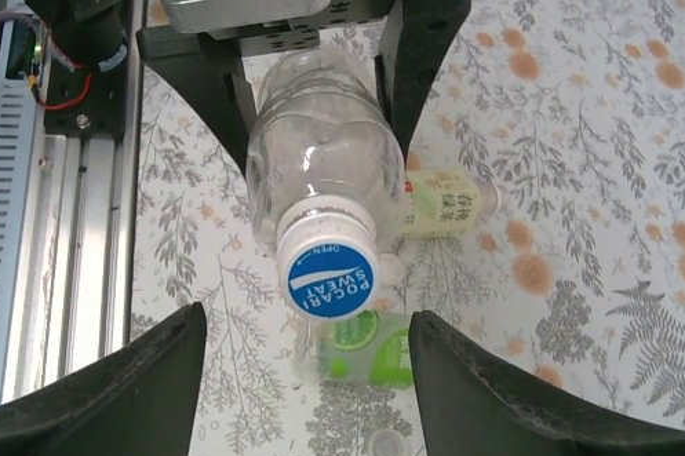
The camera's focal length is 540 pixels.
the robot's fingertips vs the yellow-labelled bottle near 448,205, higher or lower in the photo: Lower.
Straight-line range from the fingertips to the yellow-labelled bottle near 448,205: 14.2 in.
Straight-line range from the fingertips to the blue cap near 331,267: 0.6 in.
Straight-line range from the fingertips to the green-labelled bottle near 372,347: 11.1 in.
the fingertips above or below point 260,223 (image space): Below.
